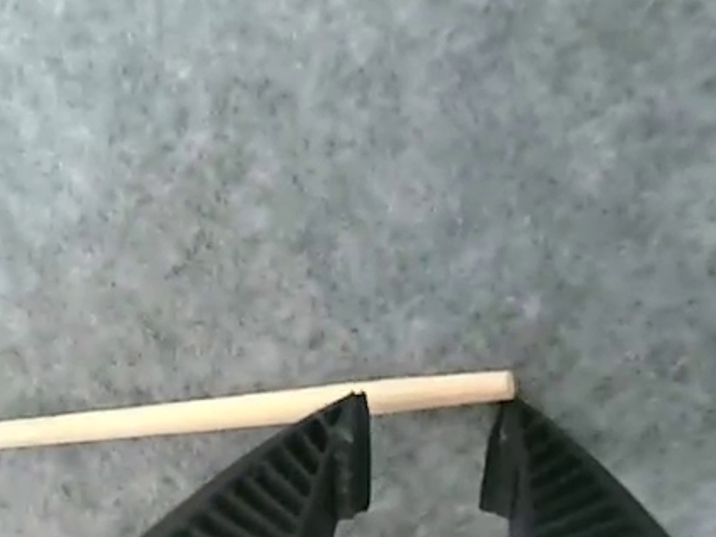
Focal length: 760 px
Prompt: Give the depth of point (713, 497) relative to the camera. Use inches. No need to be exact. Tell me briefly.
Response: Looking through the camera, point (713, 497) is about 4 inches away.

Prompt: Estimate the true distance between point (60, 459) and point (457, 407). Use inches. No need to be exact. Tell me briefly.
Response: In the real scene, point (60, 459) and point (457, 407) are separated by 4 inches, point to point.

Prompt: Farther one, point (530, 490) or point (457, 407)? Tell me briefly.
Response: In this photo, of point (530, 490) and point (457, 407), the more distant one is point (457, 407).

Prompt: How much distance separates the camera from point (158, 131)? Use inches. No need to be exact. Tell me briefly.
Response: From where the picture was taken, point (158, 131) is about 6 inches away.

